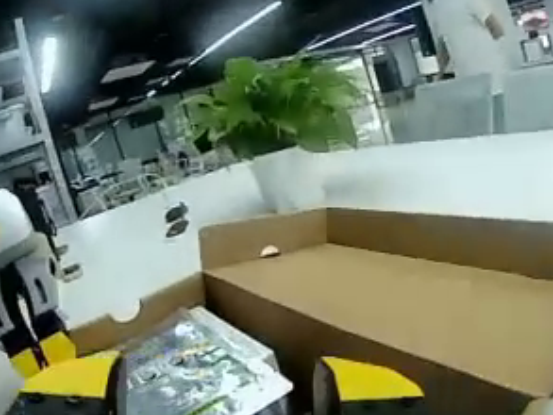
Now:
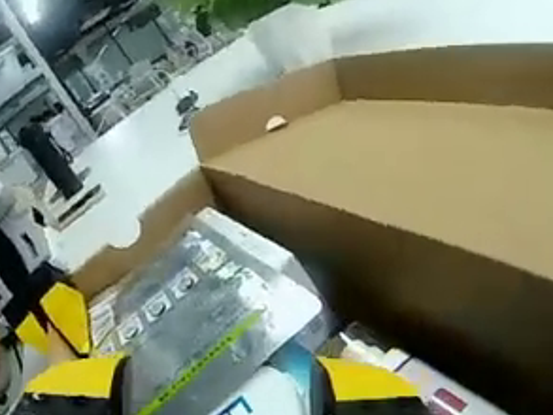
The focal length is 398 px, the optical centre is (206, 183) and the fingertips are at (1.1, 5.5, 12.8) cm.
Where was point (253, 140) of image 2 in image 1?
[249, 261]
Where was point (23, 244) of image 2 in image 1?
[34, 287]
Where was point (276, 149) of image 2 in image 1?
[265, 269]
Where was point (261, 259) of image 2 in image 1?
[245, 351]
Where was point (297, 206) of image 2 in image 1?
[278, 314]
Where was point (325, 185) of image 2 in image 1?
[305, 304]
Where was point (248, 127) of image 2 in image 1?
[246, 249]
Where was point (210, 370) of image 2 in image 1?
out of view
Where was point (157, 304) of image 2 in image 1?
[147, 372]
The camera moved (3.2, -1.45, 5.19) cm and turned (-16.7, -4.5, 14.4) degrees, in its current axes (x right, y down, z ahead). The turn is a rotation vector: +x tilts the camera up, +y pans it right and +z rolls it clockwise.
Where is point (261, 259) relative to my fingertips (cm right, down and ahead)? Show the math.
Same point in image 1: (245, 351)
Lens distortion: too large to triangulate
Depth ≈ 19.8 cm
Right of the camera = (x − centre x) × depth / focal length = (261 − 206) × 19.8 / 398 = 2.7 cm
Down from the camera = (y − centre y) × depth / focal length = (259 − 183) × 19.8 / 398 = 3.8 cm
Offset = (right, down, depth) − fingertips = (2.7, 3.8, 19.8) − (1.1, 5.5, 12.8) = (1.6, -1.7, 7.0) cm
If I closed now, would that point be between the fingertips? no
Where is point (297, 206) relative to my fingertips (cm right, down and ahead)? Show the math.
Same point in image 1: (278, 314)
Lens distortion: too large to triangulate
Depth ≈ 19.0 cm
Right of the camera = (x − centre x) × depth / focal length = (297 − 206) × 19.0 / 398 = 4.3 cm
Down from the camera = (y − centre y) × depth / focal length = (206 − 183) × 19.0 / 398 = 1.1 cm
Offset = (right, down, depth) − fingertips = (4.3, 1.1, 19.0) − (1.1, 5.5, 12.8) = (3.2, -4.4, 6.2) cm
If I closed now, would that point be between the fingertips? no
